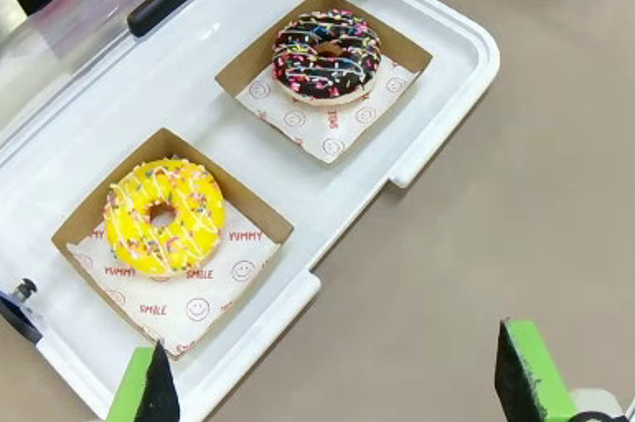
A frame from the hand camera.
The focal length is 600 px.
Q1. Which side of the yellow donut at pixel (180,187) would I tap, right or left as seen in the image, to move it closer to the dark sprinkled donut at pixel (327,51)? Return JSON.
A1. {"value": "left"}

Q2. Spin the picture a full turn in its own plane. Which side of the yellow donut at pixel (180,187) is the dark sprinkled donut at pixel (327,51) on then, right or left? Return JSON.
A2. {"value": "right"}

